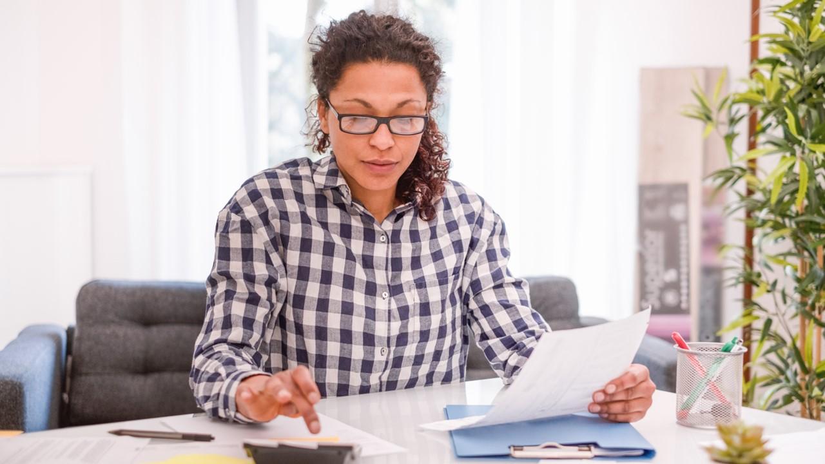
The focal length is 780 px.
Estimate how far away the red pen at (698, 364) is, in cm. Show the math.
Edge pixels: (672, 332), (725, 403)
True size across the line of sight: about 12.5 cm
Apparent size = sqrt((725 - 672)^2 + (403 - 332)^2) = 89 px
Distance from the camera = focal length * true size / apparent size = 780 * 12.5 / 89 = 109.6 cm
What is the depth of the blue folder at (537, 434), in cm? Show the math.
Edge pixels: (449, 435), (642, 435)
True size across the line of sight: about 25.4 cm
Apparent size = 642 - 449 = 193 px
Distance from the camera = focal length * true size / apparent size = 780 * 25.4 / 193 = 102.7 cm
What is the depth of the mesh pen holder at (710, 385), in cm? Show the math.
Edge pixels: (708, 342), (708, 429)
True size across the line of sight: about 12.2 cm
Apparent size = 429 - 342 = 87 px
Distance from the camera = focal length * true size / apparent size = 780 * 12.2 / 87 = 109.4 cm
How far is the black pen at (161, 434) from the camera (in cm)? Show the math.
Edge pixels: (108, 432), (215, 438)
True size across the line of sight: about 13.7 cm
Apparent size = sqrt((215 - 108)^2 + (438 - 432)^2) = 107 px
Distance from the camera = focal length * true size / apparent size = 780 * 13.7 / 107 = 99.9 cm
